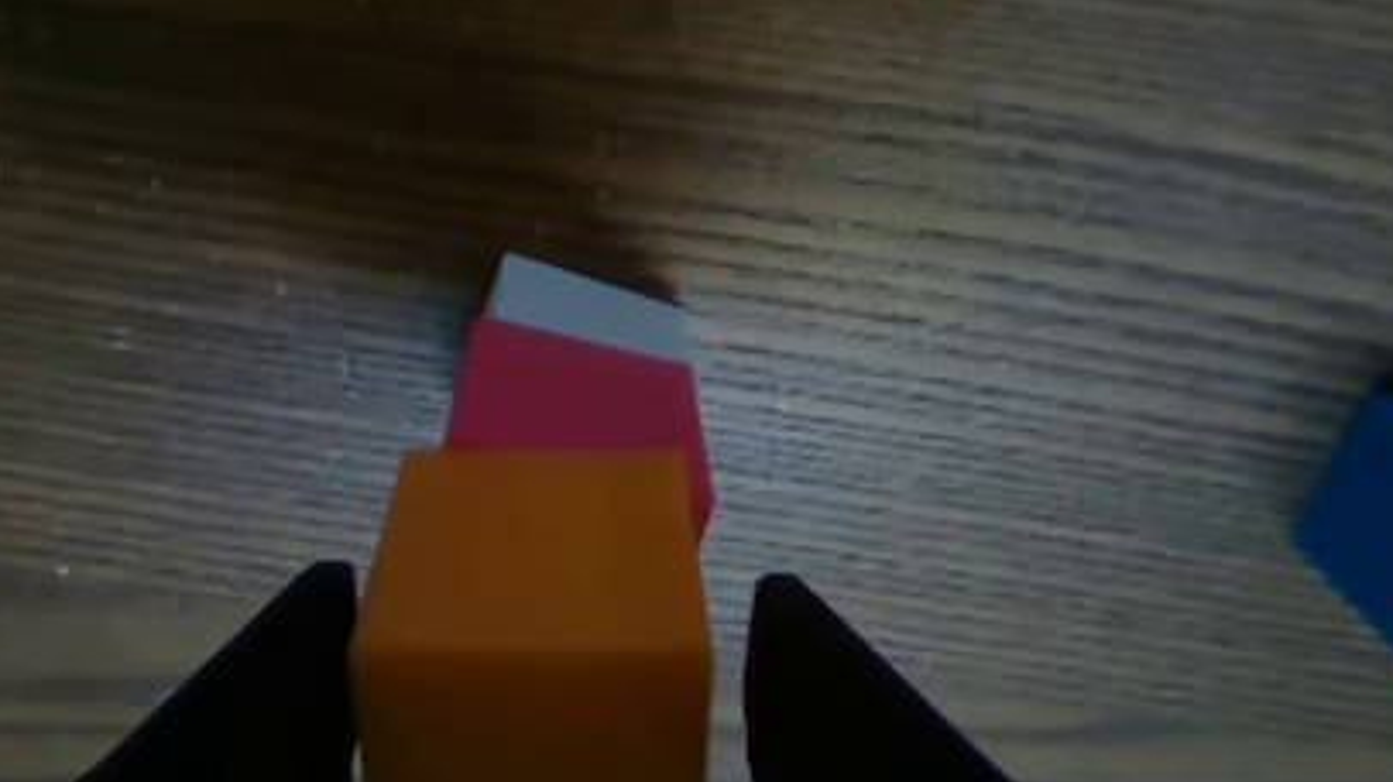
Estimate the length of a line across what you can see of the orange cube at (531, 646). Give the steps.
Physical span ≈ 2.5 cm
Opposite edges: (351, 646), (711, 646)
Apparent span = 711 - 351 = 360 px
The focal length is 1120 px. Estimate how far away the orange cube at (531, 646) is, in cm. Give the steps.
Depth = focal length · physical span / apparent span = 1120 · 2.5 / 360 = 7.8 cm
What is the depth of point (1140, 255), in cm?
14.8
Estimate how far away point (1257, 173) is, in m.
0.143
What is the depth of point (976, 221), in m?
0.147
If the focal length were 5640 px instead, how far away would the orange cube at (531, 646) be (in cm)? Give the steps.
Depth = focal length · physical span / apparent span = 5640 · 2.5 / 360 = 39.2 cm
